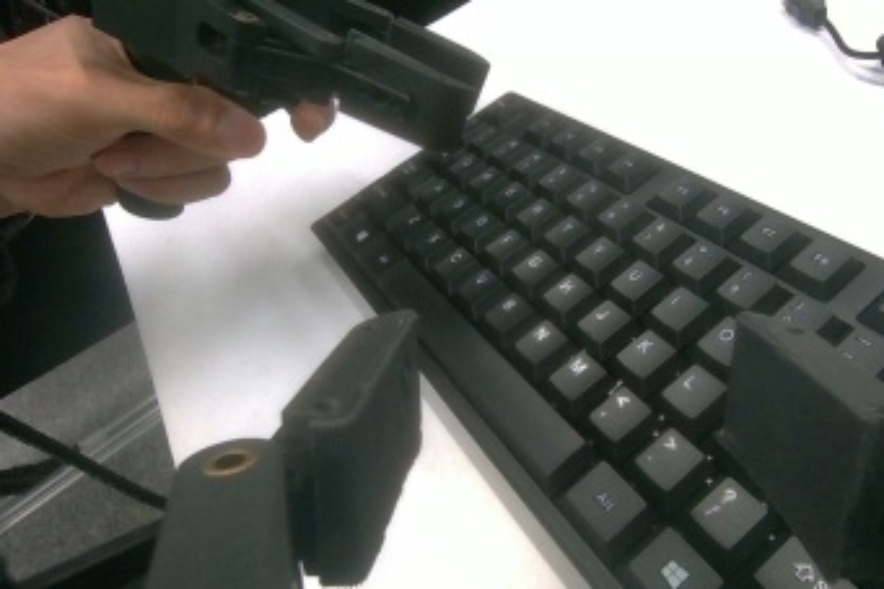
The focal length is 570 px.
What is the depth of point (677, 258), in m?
0.188
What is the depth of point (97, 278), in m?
1.175
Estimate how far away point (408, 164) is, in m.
0.282
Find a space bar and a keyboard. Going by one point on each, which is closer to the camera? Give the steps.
Space bar: at (545, 442), depth ≈ 16.1 cm
Keyboard: at (579, 263), depth ≈ 20.1 cm
Compare the depths: 16.1 < 20.1
Answer: space bar
